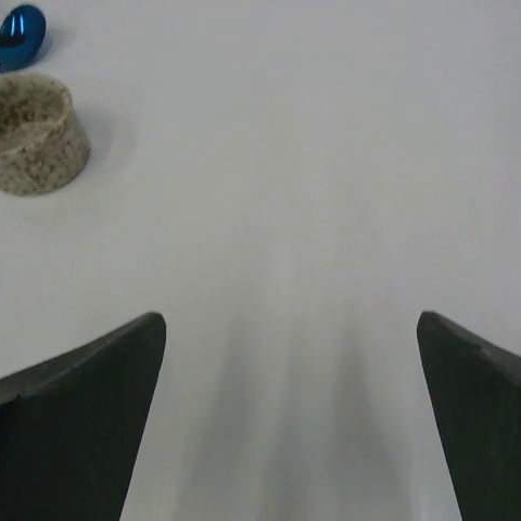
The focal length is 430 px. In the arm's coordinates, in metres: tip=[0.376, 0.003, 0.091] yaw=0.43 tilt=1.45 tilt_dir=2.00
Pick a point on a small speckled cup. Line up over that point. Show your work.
Small speckled cup: pixel (17, 129)
Spot straight below the gripper: (290, 382)
Offset right in the picture ≈ -0.185 m
Offset up in the picture ≈ 0.166 m
Picture right, in the arm's axes = (cos(yaw), sin(yaw)) = (cos(0.43), sin(0.43)) = (0.909, 0.417)
Picture up, in the arm's axes = (-sin(yaw), cos(yaw)) = (-0.417, 0.909)
Move = offset right × picture right + offset up × picture up = -0.185 × (0.909, 0.417) + 0.166 × (-0.417, 0.909) = (-0.237, 0.074) m
Target = tip + move = (0.376, 0.003) + (-0.237, 0.074) = (0.139, 0.077) m
Distance to move = √((-0.237)² + 0.074²) = 0.248 m
Lined up before moving (within 0.02 m)? 0.248 ≥ 0.02, so no
